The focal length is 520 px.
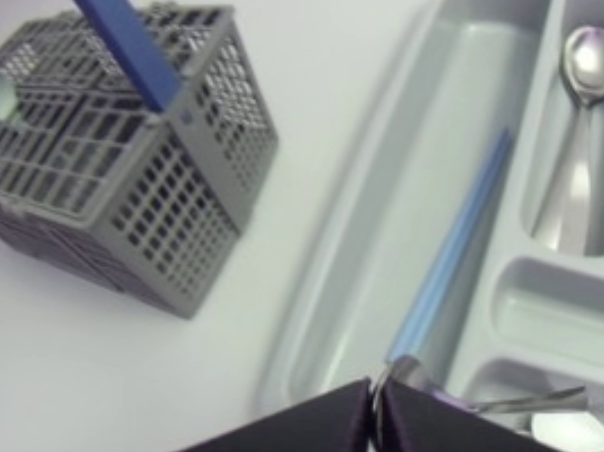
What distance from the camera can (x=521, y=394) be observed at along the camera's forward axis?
0.23 metres

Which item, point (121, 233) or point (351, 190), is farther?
point (351, 190)

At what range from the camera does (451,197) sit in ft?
1.01

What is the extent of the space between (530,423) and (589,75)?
0.798 feet

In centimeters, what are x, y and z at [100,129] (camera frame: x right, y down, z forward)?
(-10.2, -4.8, 24.3)

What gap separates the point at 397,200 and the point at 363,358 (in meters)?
0.10

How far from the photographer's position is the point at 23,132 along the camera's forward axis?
26.5 centimetres

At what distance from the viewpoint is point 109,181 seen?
220 mm

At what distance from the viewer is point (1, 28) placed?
667mm

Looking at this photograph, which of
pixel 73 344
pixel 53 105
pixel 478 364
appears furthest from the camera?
pixel 73 344

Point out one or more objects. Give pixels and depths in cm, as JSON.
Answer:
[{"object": "spoon", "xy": [587, 59], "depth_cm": 31.4}, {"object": "blue stick", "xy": [451, 245], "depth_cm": 28.5}]

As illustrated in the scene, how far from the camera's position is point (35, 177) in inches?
9.51

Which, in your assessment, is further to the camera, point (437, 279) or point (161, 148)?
point (437, 279)

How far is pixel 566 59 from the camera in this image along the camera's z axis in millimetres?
320

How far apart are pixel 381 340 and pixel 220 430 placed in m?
0.10

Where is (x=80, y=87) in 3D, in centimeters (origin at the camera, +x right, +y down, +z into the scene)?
(-12.7, -7.9, 26.5)

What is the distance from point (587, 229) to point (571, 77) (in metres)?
0.12

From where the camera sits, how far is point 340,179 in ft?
1.11
